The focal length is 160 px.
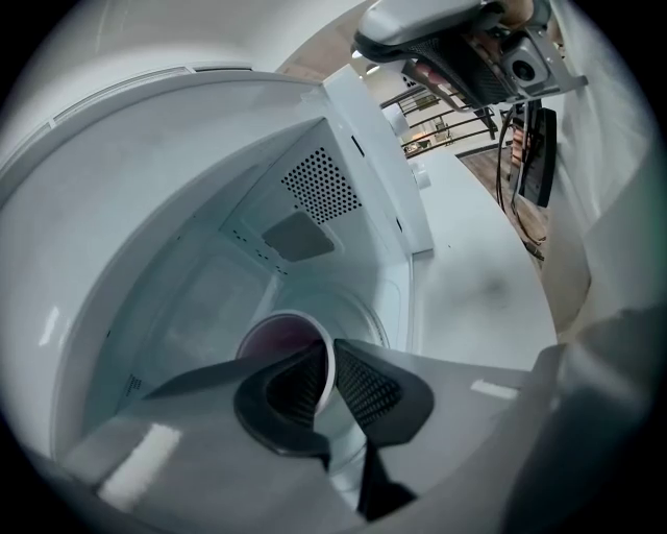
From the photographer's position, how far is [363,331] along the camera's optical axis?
0.549ft

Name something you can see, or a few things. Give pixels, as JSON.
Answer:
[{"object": "glass turntable", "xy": [366, 309]}, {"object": "white cup", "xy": [279, 339]}]

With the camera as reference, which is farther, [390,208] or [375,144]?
[390,208]

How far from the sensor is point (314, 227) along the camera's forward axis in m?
0.192

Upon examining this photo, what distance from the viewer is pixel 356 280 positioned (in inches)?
8.57

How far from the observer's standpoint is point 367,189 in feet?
0.435

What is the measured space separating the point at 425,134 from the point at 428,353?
4.069 meters

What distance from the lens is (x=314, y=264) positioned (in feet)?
0.846

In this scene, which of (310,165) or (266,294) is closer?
(310,165)

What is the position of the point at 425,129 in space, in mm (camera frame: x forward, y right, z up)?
(2370, 1964, 2779)

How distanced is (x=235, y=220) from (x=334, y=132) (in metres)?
0.201

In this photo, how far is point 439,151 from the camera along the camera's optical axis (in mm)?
397

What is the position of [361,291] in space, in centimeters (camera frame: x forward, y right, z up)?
(20.3, 4.0, -3.7)

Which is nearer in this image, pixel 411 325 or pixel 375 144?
pixel 375 144

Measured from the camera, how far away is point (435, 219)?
0.258m

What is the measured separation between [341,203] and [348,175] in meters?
0.033

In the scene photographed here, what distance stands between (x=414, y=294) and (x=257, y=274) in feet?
0.952

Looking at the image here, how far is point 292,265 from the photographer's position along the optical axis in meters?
0.282
